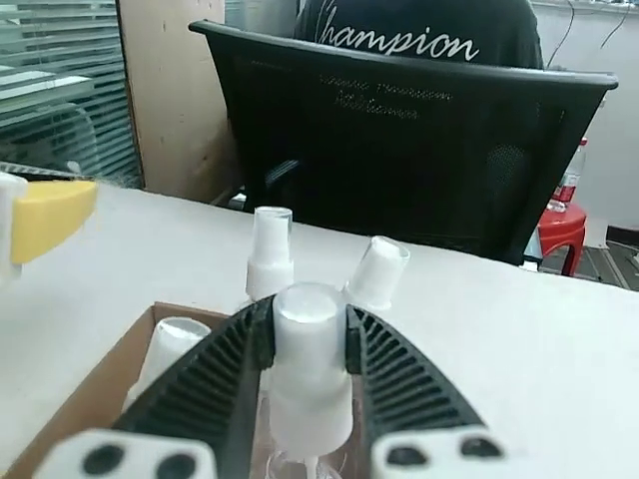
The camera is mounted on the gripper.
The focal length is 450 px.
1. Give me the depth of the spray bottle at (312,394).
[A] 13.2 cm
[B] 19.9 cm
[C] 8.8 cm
A
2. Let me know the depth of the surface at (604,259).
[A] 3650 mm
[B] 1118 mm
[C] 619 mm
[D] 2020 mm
D
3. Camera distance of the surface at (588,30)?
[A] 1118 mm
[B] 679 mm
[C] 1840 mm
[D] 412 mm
C
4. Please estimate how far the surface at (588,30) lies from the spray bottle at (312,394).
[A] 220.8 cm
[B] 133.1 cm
A
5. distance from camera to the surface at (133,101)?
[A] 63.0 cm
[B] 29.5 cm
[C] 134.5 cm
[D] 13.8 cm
C
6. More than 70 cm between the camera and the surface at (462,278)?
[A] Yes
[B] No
B
